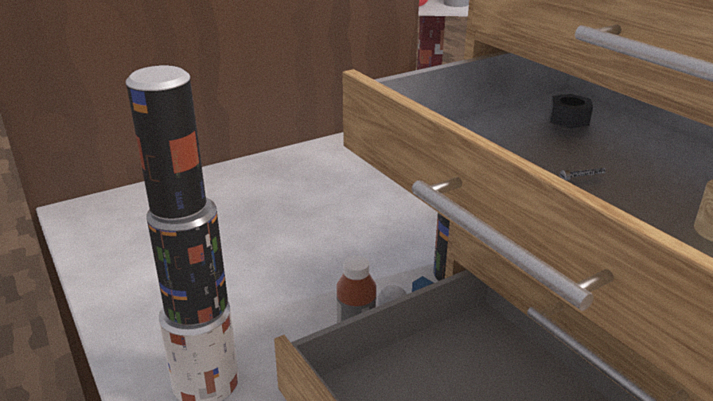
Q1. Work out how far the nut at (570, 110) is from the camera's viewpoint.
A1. approx. 642mm

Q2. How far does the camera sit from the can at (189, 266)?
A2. approx. 620mm

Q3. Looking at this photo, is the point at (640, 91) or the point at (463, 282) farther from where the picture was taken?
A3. the point at (463, 282)

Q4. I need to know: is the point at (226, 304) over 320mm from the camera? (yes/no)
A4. yes

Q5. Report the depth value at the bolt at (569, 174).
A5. approx. 549mm

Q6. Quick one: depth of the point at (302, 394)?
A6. approx. 646mm

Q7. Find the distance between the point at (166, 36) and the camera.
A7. approx. 1064mm

